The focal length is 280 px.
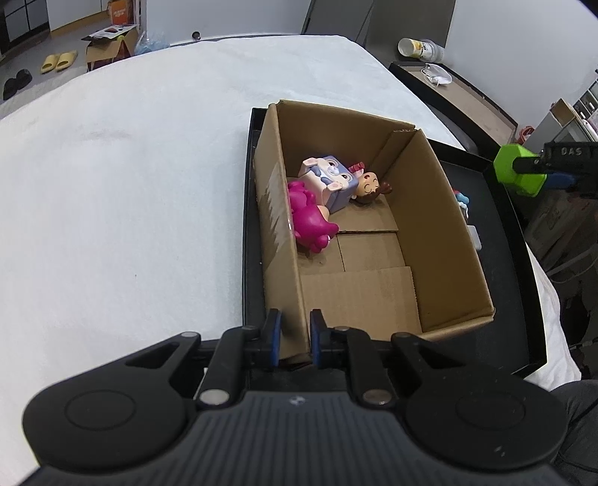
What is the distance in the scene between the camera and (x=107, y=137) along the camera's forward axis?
27.8 centimetres

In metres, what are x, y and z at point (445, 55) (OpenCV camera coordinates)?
(0.541, -0.708, 0.715)

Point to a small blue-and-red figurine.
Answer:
[462, 196]

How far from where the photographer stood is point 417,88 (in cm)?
52.4

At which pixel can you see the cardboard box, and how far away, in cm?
(454, 232), 21.2 cm

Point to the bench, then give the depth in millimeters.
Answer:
[123, 194], 251 millimeters

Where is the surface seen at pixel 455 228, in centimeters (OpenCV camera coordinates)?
(13.6, -1.9, 21.1)

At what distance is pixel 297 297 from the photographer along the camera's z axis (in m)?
0.14

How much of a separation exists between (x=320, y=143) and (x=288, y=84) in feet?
0.72

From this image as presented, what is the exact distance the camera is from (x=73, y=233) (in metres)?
0.22

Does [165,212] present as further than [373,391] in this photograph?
Yes

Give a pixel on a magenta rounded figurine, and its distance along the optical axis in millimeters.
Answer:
(308, 221), 232 millimeters

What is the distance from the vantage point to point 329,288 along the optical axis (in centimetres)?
24.0

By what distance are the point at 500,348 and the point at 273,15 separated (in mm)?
1737

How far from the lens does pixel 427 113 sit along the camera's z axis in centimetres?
45.5

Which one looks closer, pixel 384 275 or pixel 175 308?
pixel 175 308

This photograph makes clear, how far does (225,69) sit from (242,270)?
13.86 inches

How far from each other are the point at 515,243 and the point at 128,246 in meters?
0.52

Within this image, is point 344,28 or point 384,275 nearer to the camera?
point 384,275

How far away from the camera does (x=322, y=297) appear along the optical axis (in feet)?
0.77

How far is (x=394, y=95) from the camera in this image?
455 millimetres
